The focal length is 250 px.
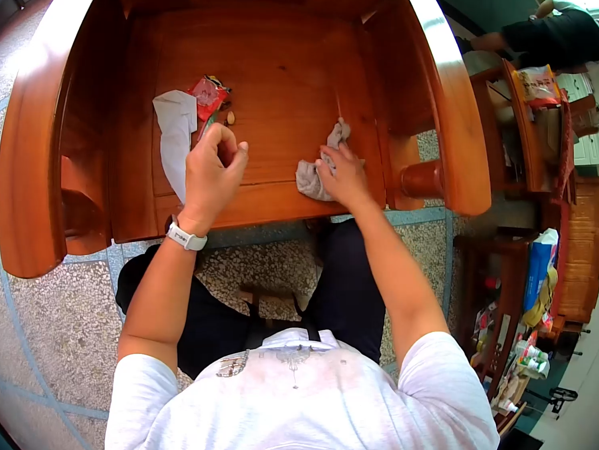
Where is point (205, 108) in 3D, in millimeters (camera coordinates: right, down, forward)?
(-175, -216, 399)

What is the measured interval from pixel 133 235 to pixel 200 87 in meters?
0.30

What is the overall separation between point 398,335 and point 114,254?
87.5 cm

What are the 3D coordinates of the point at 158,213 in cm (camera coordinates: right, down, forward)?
(-25.4, -2.1, 39.3)

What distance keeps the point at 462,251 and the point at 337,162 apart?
1231 millimetres

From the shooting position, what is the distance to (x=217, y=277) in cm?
80.3

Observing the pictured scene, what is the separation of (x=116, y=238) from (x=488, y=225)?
6.285ft

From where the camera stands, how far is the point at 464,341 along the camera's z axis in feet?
4.15

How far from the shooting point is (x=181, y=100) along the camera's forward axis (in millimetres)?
378

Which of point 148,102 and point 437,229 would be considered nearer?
point 148,102

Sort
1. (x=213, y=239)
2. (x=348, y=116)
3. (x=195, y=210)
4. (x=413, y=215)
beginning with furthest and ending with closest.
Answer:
(x=413, y=215) → (x=213, y=239) → (x=348, y=116) → (x=195, y=210)

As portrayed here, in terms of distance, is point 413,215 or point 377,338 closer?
point 377,338

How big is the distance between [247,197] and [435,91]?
398 mm

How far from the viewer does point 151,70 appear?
14.27 inches

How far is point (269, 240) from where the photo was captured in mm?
860

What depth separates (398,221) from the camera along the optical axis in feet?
3.42

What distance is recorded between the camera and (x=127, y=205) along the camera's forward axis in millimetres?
371

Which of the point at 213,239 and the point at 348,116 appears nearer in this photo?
the point at 348,116

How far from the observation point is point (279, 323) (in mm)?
570

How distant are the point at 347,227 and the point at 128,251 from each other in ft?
2.34

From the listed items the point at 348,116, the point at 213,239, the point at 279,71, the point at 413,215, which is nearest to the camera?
the point at 279,71

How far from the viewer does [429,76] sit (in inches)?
13.58

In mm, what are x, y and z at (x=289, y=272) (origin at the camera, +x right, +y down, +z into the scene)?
(-37, 173, 889)
